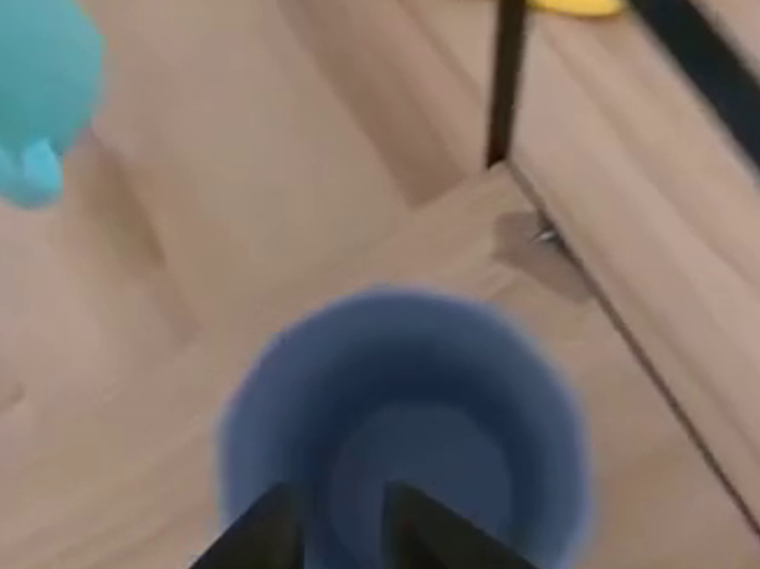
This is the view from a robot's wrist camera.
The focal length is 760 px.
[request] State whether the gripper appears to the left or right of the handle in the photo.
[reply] right
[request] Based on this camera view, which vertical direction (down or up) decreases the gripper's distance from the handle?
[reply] up
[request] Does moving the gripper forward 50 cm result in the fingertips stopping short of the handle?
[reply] no
